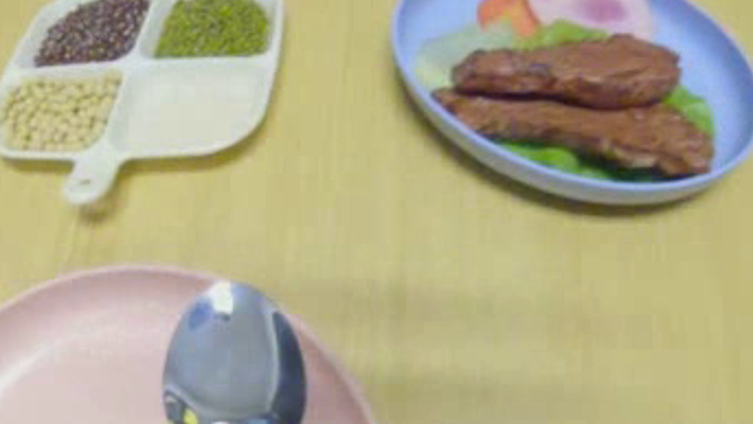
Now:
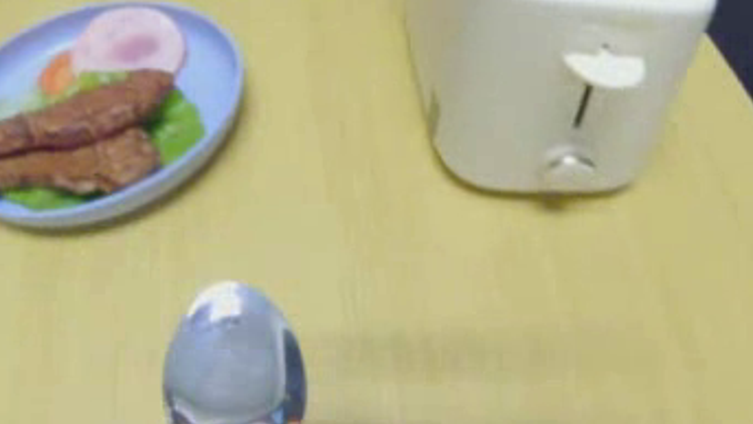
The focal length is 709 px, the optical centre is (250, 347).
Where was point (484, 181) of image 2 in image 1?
out of view
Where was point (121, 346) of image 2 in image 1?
[680, 361]
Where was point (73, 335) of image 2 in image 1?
[622, 340]
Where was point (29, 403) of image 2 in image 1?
out of view
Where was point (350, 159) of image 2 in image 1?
out of view
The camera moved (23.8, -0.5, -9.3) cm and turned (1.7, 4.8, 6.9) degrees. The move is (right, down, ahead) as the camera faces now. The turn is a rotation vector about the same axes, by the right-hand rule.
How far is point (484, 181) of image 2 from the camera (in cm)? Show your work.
Match in image 1: out of view, so can't triangulate
Estimated depth ~ 38.2 cm
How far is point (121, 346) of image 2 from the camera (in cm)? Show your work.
Match in image 1: (680, 361)
Lens distortion: too large to triangulate
Estimated depth ~ 38.2 cm
